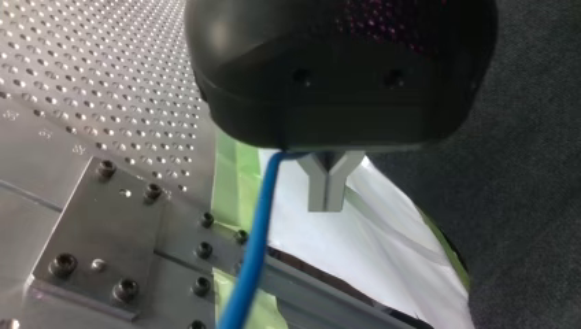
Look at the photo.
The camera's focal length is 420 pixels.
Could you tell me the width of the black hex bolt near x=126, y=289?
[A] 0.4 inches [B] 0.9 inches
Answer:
A
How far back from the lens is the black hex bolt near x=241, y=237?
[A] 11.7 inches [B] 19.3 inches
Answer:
A
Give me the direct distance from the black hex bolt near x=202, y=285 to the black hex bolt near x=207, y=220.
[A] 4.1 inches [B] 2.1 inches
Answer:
B
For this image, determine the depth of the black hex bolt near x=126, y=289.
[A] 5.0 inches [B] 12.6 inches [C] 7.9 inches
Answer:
C
